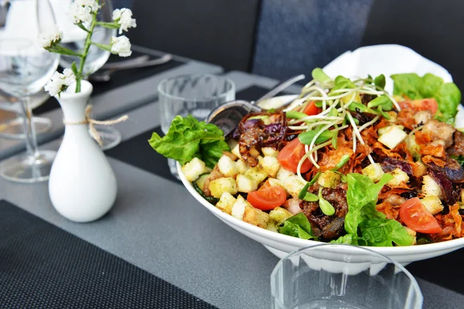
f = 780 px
the grilled meat piece at column 261, row 134 measured width (inches) ... 1.5
the cherry tomato half at column 418, row 217 maximum length (inches) ... 1.4
the white ceramic vase tip-to-tip length (inches) ... 4.7
straight-line distance the white ceramic vase at column 80, row 165 to the drinking glass at column 192, row 99 (inches) ... 5.4
